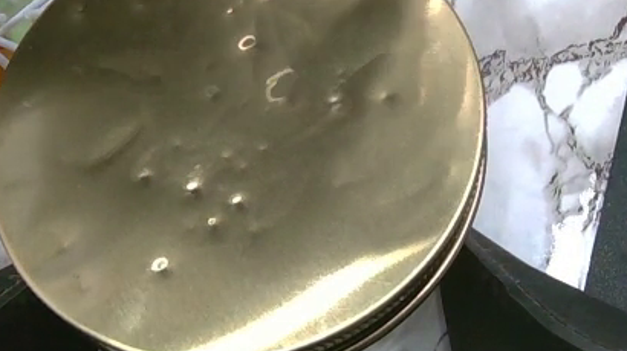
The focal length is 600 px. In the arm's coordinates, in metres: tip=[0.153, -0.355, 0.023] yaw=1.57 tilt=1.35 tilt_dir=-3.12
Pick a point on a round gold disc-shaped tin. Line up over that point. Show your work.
Round gold disc-shaped tin: at (233, 136)
Going straight down, the gripper lands at: (279, 233)
Gap right in the image ≈ 0.002 m
Gap up in the image ≈ -0.005 m, after correcting for the viewing angle (in raw pixels, the point is above the landing spot)
Image right, in the arm's axes = (cos(yaw), sin(yaw)) = (cos(1.57), sin(1.57)) = (0.001, 1.000)
Image up, in the arm's axes = (-sin(yaw), cos(yaw)) = (-1.000, 0.001)
Move = gap right * image right + gap up * image up = 0.002 * (0.001, 1.000) + (-0.005) * (-1.000, 0.001) = (0.005, 0.002) m
New position = tip + move = (0.153, -0.355) + (0.005, 0.002) = (0.158, -0.353) m
Length of the move = sqrt(0.005^2 + 0.002^2) = 0.005 m
Lined up already (within 0.02 m)? 0.005 < 0.02, so yes
